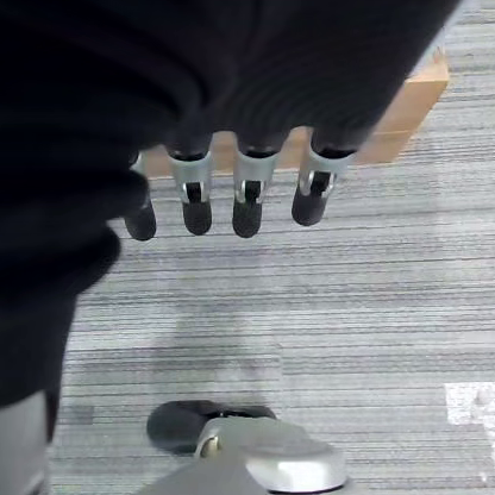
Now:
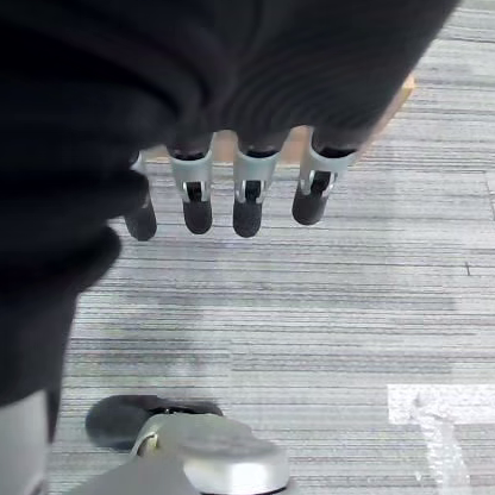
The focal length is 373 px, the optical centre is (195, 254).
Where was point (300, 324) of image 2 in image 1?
[348, 325]
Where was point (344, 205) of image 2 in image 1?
[385, 202]
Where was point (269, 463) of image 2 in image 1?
[326, 462]
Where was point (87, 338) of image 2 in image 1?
[142, 347]
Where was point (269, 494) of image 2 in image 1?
[328, 491]
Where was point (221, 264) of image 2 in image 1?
[264, 270]
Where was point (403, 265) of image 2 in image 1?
[454, 260]
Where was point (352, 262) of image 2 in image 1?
[398, 260]
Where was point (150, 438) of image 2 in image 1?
[211, 440]
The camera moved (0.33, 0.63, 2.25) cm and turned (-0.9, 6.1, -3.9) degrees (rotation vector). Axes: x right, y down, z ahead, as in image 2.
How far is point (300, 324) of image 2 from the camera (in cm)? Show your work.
Same point in image 1: (348, 325)
Lens distortion: small
Corrected for the turn = (348, 325) rotated by (0.9, -6.1, 3.9) degrees = (298, 325)
Shift in x = 298 − 300 = -2 px, too small to triangulate
Depth by eye ≈ 55.4 cm
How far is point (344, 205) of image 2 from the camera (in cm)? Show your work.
Same point in image 1: (385, 202)
Lens distortion: small
Corrected for the turn = (385, 202) rotated by (0.9, -6.1, 3.9) degrees = (341, 210)
Shift in y = 210 − 205 = 5 px, too small to triangulate
Depth by eye ≈ 61.7 cm
